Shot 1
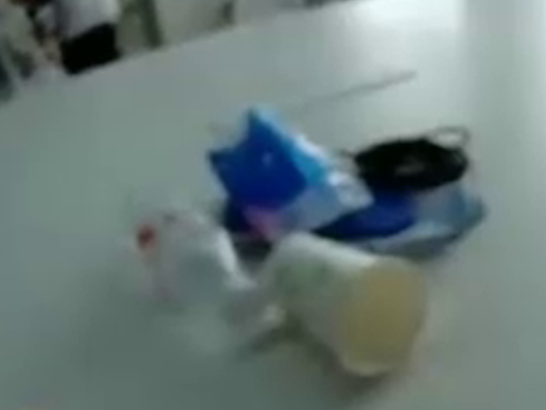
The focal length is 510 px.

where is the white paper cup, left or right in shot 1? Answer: right
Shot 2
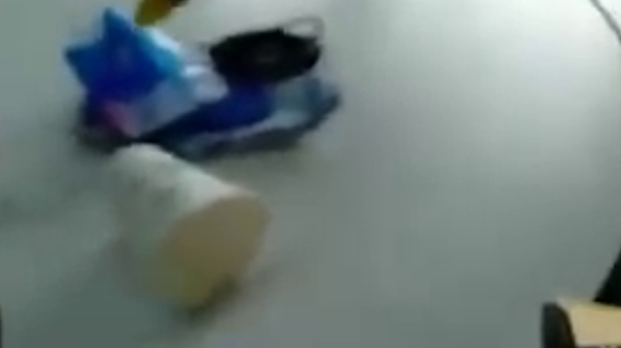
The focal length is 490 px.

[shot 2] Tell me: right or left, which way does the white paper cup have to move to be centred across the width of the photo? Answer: right
